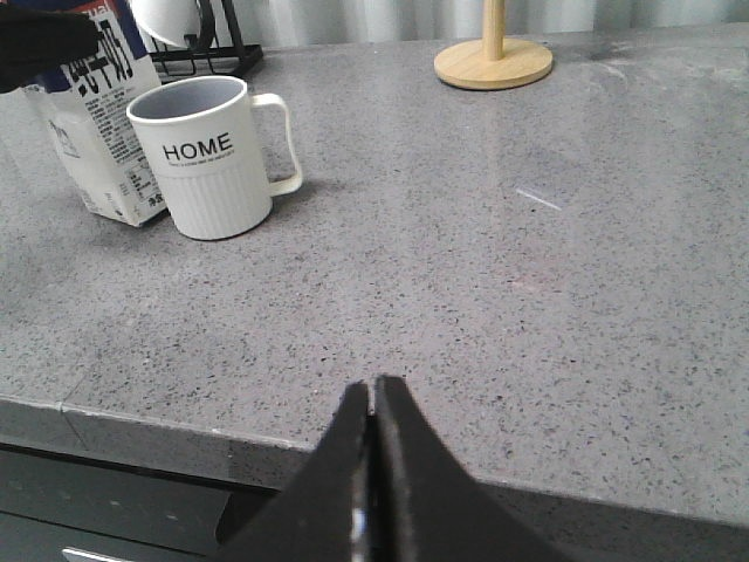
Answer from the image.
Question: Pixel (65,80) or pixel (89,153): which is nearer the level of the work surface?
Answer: Pixel (89,153)

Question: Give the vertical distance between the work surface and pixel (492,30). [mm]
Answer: Approx. 45 millimetres

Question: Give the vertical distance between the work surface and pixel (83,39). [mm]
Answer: Approx. 144 millimetres

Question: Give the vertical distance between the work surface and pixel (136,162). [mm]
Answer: Approx. 55 millimetres

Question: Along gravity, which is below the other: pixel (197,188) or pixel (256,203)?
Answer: Pixel (256,203)

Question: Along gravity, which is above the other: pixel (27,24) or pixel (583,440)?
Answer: Pixel (27,24)

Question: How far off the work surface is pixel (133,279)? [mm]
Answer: Approx. 0 millimetres

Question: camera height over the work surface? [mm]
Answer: Approx. 225 millimetres

